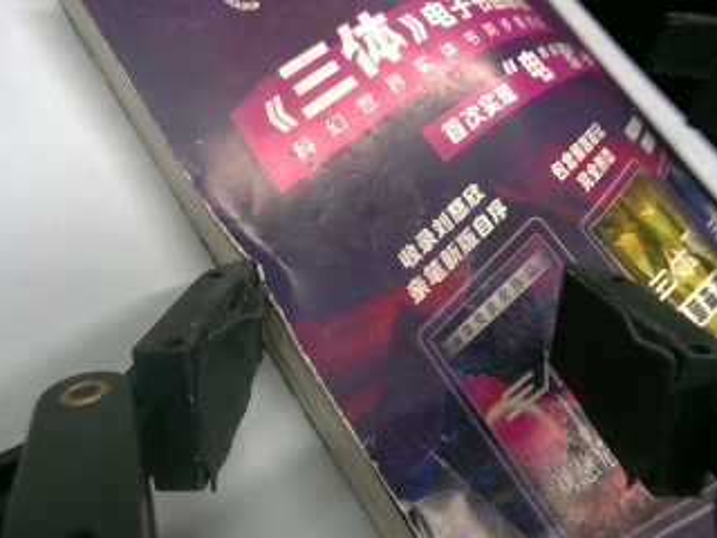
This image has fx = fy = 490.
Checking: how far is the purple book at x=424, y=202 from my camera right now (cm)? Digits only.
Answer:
11.6
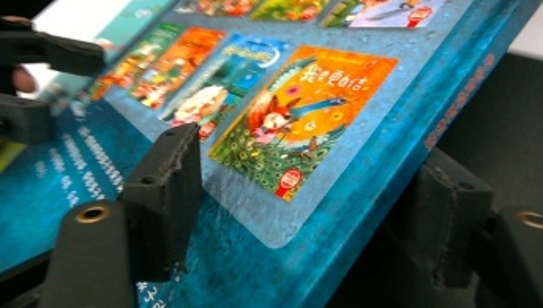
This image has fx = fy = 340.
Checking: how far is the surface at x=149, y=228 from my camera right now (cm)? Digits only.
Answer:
7.2
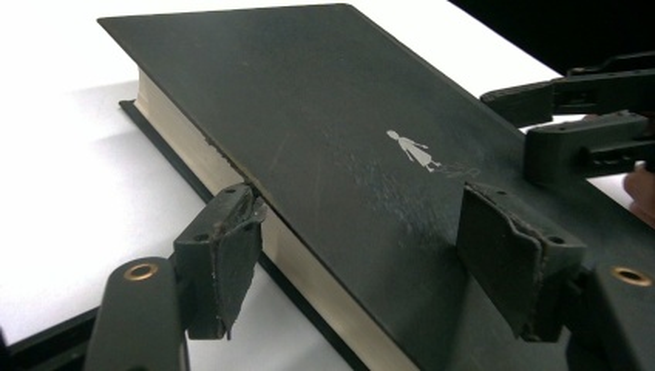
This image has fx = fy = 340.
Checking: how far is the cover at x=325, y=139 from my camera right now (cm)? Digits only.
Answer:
11.3
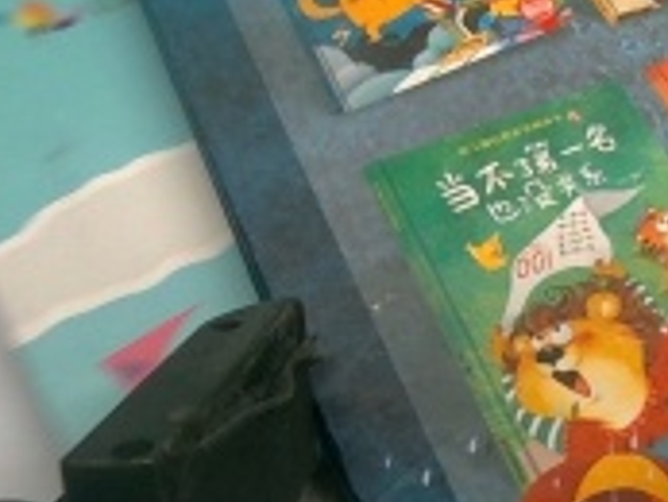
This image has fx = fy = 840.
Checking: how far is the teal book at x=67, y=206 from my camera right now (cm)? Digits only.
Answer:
13.3
